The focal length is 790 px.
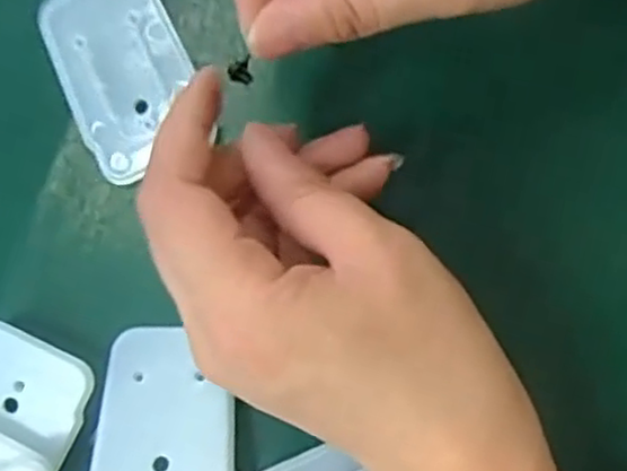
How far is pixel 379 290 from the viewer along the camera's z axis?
0.20 m

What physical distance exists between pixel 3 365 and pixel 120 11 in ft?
0.41

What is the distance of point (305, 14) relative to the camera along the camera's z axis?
0.22 meters

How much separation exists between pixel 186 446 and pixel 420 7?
0.15m

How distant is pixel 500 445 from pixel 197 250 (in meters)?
0.09

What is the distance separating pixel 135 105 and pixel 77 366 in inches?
3.64

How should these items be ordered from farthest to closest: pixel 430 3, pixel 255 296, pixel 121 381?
pixel 121 381 > pixel 430 3 > pixel 255 296

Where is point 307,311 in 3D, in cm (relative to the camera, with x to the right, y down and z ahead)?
(-0.1, 1.8, 18.9)

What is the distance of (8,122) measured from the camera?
298mm

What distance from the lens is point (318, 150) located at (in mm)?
249

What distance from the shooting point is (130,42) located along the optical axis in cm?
28.3

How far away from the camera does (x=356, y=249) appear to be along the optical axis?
0.20 m

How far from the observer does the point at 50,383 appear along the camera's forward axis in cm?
26.2

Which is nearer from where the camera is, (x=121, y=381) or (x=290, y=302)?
(x=290, y=302)

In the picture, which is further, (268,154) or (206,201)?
(268,154)

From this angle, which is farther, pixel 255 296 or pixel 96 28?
pixel 96 28

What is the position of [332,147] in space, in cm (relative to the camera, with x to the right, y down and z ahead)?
(0.6, -2.8, 25.0)

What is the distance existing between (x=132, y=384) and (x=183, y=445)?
1.08 inches

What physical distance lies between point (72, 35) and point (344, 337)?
0.16 metres

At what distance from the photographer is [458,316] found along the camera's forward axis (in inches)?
7.90

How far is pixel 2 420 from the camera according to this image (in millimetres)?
263

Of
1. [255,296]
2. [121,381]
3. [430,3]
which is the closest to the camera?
[255,296]

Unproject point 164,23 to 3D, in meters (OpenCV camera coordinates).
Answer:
(-0.052, -0.075, 0.283)
